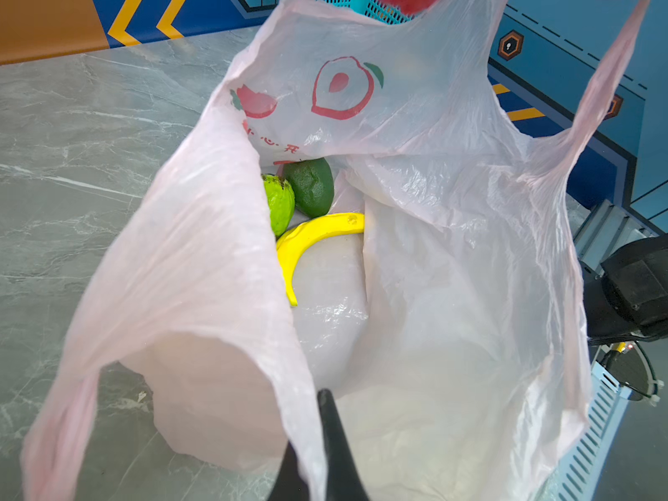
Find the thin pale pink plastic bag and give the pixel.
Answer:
(447, 260)

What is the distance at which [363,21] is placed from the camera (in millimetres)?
197

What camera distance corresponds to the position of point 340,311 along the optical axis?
325mm

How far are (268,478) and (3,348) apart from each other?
0.26 m

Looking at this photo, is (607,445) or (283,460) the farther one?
(607,445)

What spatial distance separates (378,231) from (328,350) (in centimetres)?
14.5

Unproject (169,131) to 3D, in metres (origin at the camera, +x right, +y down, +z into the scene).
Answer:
(-0.241, -0.163, 0.394)

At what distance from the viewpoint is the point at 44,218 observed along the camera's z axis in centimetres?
29.2

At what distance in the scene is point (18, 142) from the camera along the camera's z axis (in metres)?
0.33

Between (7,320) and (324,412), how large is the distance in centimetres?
34.0

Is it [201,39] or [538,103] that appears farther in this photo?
[538,103]

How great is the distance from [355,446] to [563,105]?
2.168ft

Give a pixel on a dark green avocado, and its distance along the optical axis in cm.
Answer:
(311,186), 33.4 cm

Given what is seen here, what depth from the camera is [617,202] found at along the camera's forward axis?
564mm

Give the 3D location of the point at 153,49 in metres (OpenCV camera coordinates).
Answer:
(-0.322, -0.336, 0.476)

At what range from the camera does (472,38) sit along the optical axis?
0.631 ft

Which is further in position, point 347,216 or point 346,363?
point 347,216

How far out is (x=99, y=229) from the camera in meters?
0.30

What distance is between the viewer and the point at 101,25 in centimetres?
44.9
